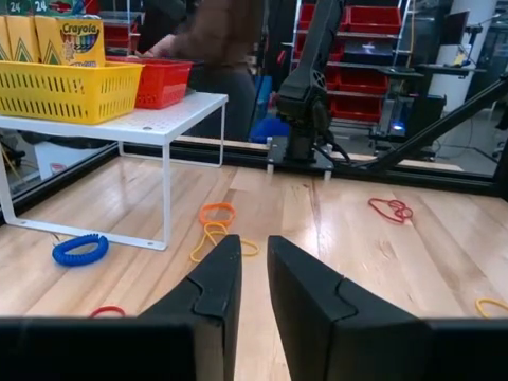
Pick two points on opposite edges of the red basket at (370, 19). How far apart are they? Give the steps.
True size ≈ 48.3 cm
Edge pixels: (349, 20), (400, 20)
Apparent size = 400 − 349 = 51 px
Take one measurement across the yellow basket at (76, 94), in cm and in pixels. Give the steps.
True size ≈ 5.6 cm
Edge pixels: (51, 120), (53, 65)
Apparent size = √((53 − 51)² + (120 − 65)²) = 55 px
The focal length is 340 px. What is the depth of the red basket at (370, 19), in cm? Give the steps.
Depth = focal length × true size ÷ apparent size = 340 × 48.3 ÷ 51 = 322.0 cm
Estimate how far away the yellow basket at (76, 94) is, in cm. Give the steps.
Depth = focal length × true size ÷ apparent size = 340 × 5.6 ÷ 55 = 34.6 cm
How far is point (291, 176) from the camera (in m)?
0.644
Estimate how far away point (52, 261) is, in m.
0.362
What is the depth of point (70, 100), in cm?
33.4
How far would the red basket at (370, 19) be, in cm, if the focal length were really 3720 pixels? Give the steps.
Depth = focal length × true size ÷ apparent size = 3720 × 48.3 ÷ 51 = 3523.1 cm
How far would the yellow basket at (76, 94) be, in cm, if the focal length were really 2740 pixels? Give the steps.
Depth = focal length × true size ÷ apparent size = 2740 × 5.6 ÷ 55 = 279.0 cm
